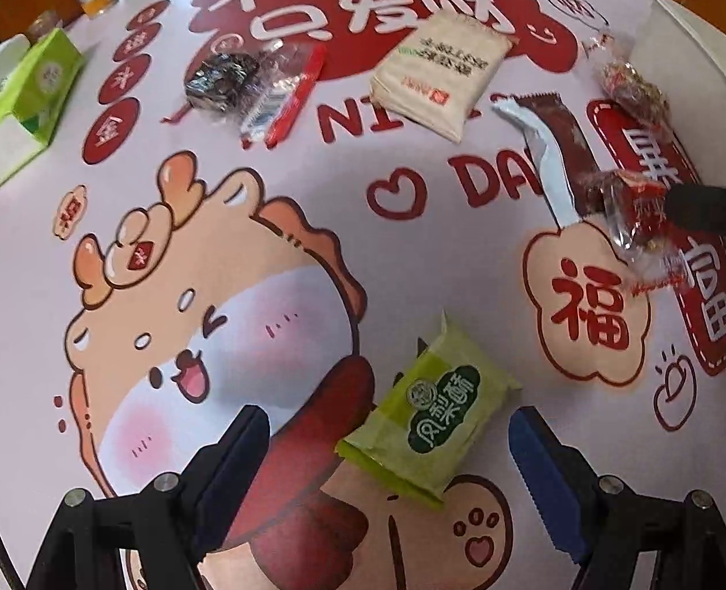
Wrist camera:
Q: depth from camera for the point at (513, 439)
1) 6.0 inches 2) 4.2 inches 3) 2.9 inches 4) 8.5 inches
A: 2
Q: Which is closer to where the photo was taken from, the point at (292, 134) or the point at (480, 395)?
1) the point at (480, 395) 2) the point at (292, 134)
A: 1
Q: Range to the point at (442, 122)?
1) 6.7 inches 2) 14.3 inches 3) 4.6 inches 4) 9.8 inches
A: 1
